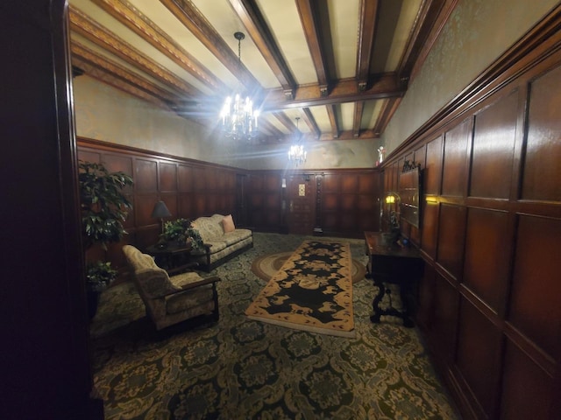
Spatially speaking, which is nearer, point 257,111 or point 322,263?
point 257,111

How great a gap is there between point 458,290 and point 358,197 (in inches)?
205

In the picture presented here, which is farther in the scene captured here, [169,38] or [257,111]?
[257,111]

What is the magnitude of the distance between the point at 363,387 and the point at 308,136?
6.36m

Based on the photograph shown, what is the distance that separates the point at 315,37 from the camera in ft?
7.63

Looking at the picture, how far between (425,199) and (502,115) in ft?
3.96

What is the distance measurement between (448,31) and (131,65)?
3682 mm

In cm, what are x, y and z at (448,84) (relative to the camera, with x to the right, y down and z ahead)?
(152, -114, 193)

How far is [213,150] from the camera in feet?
18.7

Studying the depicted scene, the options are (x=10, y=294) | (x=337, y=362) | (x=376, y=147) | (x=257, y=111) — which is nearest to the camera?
(x=10, y=294)

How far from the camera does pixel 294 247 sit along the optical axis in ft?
18.6

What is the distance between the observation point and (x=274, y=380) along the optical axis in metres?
1.75

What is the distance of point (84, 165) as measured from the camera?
244 centimetres

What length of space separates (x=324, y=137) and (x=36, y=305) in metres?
6.91

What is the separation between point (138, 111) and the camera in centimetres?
366

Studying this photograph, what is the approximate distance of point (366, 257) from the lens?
477cm

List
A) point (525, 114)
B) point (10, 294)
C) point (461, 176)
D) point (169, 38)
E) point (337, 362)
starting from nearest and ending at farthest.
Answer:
point (10, 294) → point (525, 114) → point (461, 176) → point (337, 362) → point (169, 38)

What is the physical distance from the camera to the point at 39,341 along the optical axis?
520 millimetres

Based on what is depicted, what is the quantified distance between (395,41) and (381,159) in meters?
3.14

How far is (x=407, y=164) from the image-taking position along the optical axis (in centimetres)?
303

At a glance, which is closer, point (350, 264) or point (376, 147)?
point (350, 264)

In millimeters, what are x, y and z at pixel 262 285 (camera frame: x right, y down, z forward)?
(-287, 1211, 3402)

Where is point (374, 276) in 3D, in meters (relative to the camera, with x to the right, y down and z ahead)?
(1.11, 0.78, 2.51)
